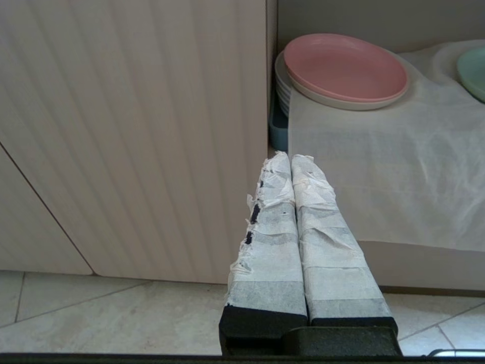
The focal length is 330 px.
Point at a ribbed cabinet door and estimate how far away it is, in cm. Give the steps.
Pixel: (106, 131)
Opposite edges: (1, 141), (266, 141)
Span in the image = 266 − 1 = 265 px
Physical span ≈ 39.0 cm
Distance = focal length × physical span ÷ span in the image = 330 × 39.0 ÷ 265 = 48.6 cm
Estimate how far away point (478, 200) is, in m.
0.514
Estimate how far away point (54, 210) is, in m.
0.594
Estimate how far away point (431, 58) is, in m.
0.593
